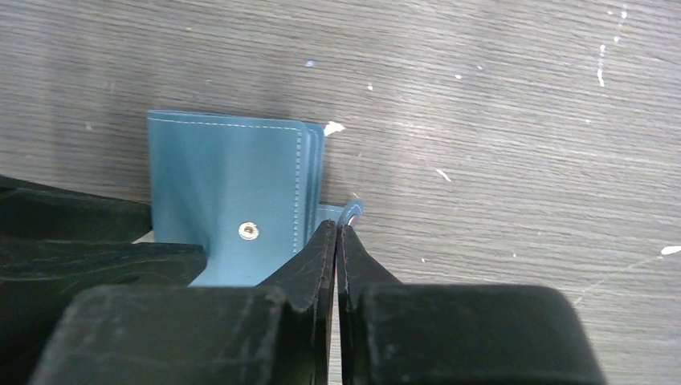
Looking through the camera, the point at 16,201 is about 123 mm away.
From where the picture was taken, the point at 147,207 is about 171 mm away.
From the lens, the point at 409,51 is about 168 mm away.
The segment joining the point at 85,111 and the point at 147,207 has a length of 53 mm.
